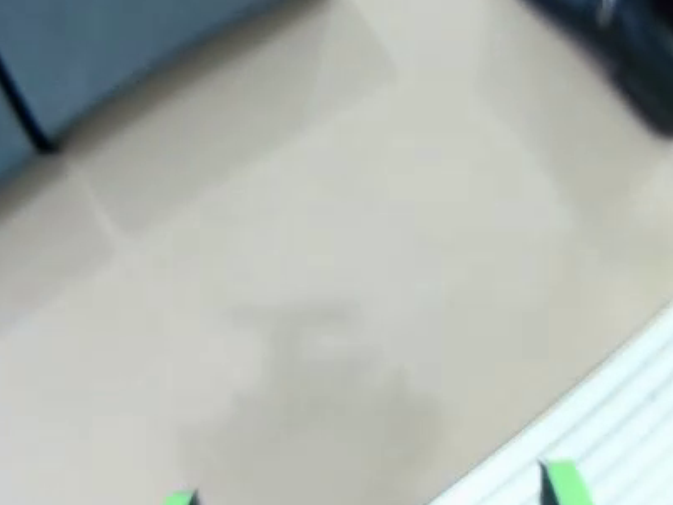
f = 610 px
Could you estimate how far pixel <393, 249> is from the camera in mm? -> 397
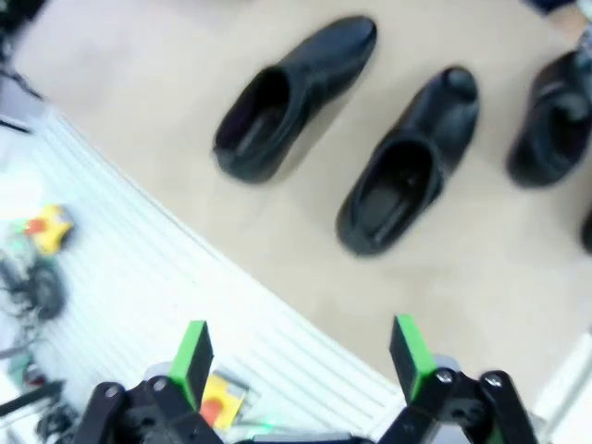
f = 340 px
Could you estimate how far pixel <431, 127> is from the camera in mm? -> 313
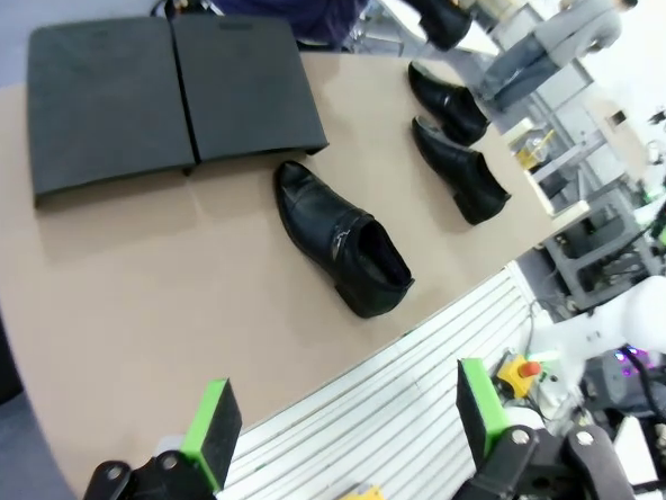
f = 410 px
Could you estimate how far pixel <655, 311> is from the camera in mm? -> 639
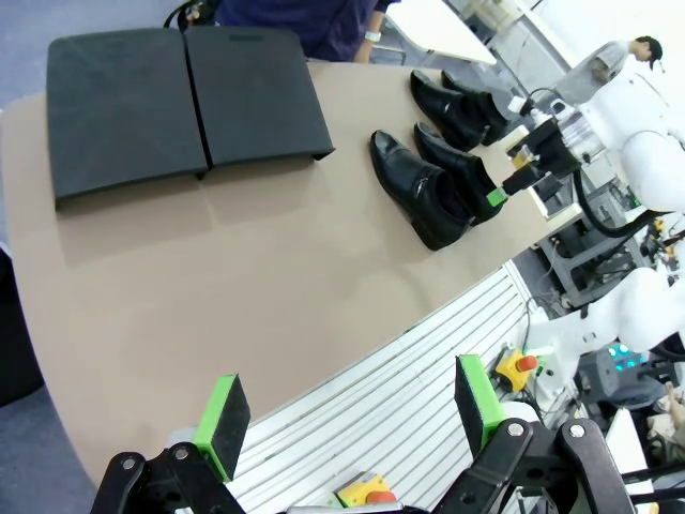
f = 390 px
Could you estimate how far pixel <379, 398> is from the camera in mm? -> 711
